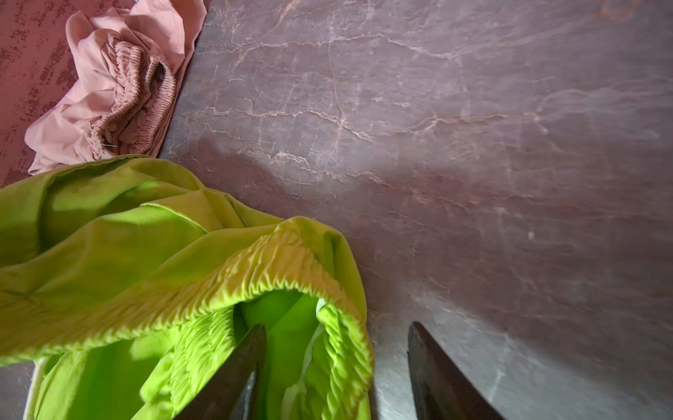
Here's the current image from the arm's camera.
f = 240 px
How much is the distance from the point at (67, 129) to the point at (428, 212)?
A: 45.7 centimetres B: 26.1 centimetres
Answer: A
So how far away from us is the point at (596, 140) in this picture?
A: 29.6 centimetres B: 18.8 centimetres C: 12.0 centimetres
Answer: C
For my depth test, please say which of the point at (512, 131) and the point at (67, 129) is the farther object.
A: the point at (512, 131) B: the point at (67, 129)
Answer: B
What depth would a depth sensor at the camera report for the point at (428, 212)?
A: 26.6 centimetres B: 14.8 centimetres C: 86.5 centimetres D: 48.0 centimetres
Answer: B
